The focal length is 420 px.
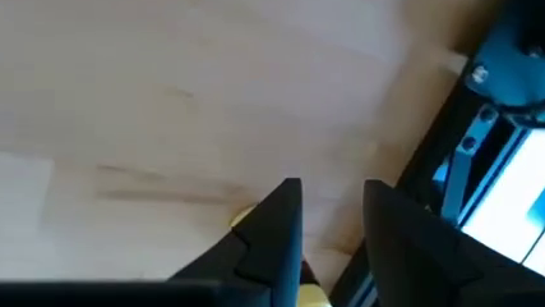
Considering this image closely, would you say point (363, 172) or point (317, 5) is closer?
point (317, 5)

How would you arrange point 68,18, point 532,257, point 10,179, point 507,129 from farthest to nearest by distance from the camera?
point 532,257
point 507,129
point 10,179
point 68,18

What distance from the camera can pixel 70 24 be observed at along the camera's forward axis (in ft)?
0.545

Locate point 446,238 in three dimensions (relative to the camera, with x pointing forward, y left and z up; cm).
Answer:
(7.2, -3.0, -1.5)

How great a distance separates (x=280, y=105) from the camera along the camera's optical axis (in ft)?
0.725

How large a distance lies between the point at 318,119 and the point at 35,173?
0.468ft

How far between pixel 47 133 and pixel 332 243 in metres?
0.195

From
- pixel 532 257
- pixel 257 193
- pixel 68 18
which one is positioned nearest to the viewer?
pixel 68 18

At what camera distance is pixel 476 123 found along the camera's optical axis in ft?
0.812

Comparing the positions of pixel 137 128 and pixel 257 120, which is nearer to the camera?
pixel 137 128

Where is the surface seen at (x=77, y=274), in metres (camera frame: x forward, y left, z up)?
(0.234, 0.105, -0.065)

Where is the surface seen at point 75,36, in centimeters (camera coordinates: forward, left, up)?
(16.9, 7.9, 4.7)

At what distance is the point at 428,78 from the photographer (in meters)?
0.248

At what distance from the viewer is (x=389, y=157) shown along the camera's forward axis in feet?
0.899

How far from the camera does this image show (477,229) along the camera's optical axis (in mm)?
359

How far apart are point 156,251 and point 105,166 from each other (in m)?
0.065

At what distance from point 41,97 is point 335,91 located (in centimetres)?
14.2

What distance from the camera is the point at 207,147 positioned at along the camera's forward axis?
0.220 m

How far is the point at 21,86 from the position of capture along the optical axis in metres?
0.172

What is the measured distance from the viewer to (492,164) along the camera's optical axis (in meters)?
0.280

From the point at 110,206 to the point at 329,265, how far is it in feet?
0.547

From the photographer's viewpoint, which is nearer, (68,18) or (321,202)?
(68,18)

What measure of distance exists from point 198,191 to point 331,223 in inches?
4.00
